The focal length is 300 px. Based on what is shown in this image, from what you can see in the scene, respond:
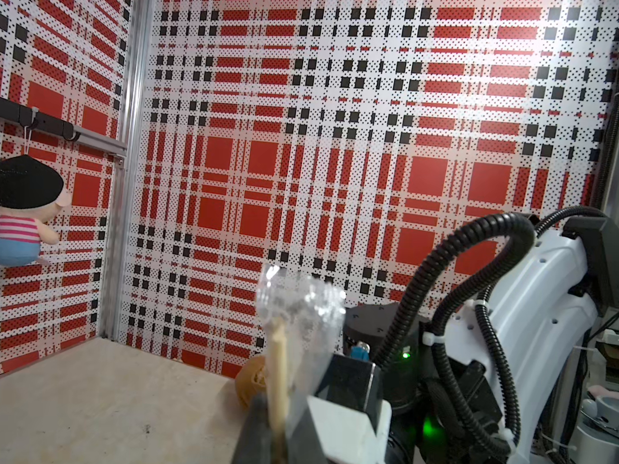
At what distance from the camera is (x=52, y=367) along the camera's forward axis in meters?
0.53

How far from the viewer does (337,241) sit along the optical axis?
678 millimetres

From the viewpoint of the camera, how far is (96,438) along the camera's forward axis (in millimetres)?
402

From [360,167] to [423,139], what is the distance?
133 millimetres

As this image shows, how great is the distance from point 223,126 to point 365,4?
1.292 ft

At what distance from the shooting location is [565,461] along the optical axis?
1.911 feet

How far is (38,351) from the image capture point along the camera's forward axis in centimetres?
57.6

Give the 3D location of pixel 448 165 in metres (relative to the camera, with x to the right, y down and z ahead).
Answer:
(0.277, -0.126, 0.650)

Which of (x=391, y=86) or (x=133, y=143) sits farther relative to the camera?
(x=133, y=143)

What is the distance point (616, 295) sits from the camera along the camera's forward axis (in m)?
0.36

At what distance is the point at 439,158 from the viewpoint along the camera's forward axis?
652 mm

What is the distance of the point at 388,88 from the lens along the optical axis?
0.67m

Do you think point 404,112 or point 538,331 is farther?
point 404,112

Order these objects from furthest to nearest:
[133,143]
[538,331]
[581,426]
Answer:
[133,143]
[581,426]
[538,331]

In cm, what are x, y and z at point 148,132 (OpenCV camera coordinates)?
(-41.7, -24.1, 73.7)

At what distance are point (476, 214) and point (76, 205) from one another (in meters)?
0.86

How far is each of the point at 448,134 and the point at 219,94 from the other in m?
0.52

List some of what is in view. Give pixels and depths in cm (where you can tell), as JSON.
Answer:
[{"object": "packaging", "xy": [298, 297]}, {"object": "tan stick", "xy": [277, 368], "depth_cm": 6.9}]
